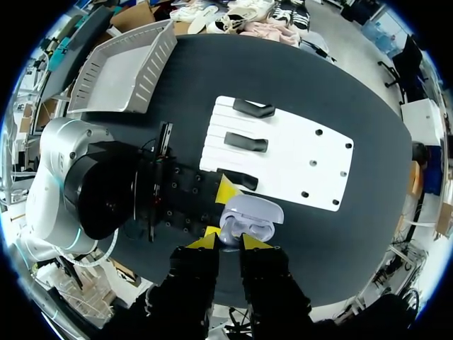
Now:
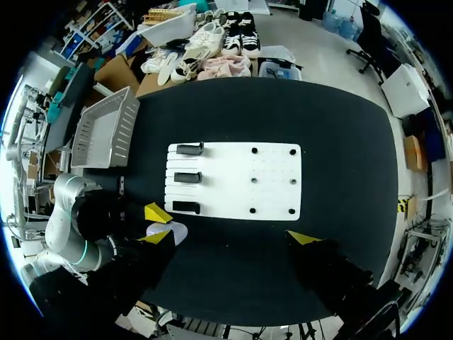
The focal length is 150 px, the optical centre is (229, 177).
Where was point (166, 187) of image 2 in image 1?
[206, 148]
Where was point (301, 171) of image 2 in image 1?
[350, 165]
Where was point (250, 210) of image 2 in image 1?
[303, 194]
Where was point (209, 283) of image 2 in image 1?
[232, 267]
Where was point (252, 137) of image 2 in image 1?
[316, 117]
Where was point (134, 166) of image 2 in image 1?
[157, 114]
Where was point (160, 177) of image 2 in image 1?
[197, 133]
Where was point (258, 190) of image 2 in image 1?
[315, 174]
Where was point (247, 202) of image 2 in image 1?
[302, 185]
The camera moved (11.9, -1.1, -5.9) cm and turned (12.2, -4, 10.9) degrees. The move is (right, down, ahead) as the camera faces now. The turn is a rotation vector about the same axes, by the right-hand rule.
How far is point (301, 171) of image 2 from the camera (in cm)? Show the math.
Match in image 1: (350, 165)
Lens distortion: too large to triangulate
Depth by eye ≈ 29.1 cm
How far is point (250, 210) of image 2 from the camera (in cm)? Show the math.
Match in image 1: (303, 194)
Lens distortion: too large to triangulate
Depth by eye ≈ 28.8 cm
